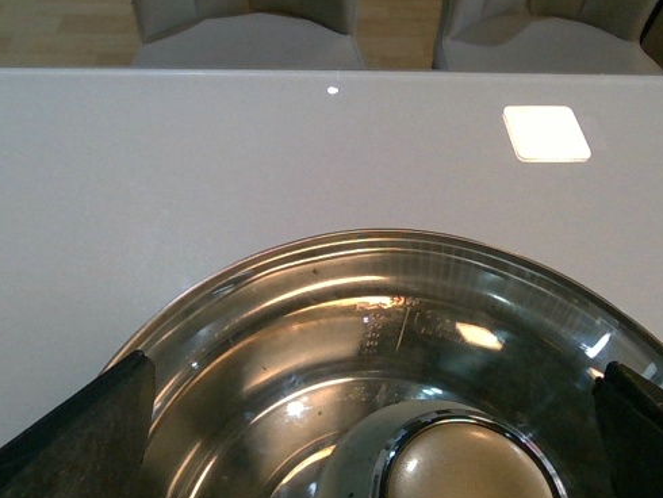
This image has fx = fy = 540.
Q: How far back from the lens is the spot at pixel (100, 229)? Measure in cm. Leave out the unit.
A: 42.4
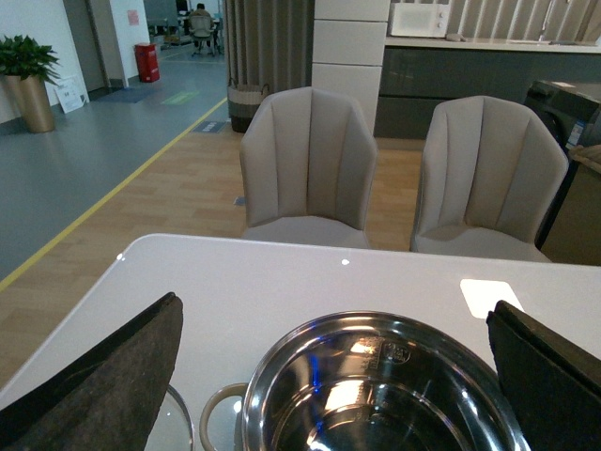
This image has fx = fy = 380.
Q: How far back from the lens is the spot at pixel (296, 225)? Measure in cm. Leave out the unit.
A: 142.0
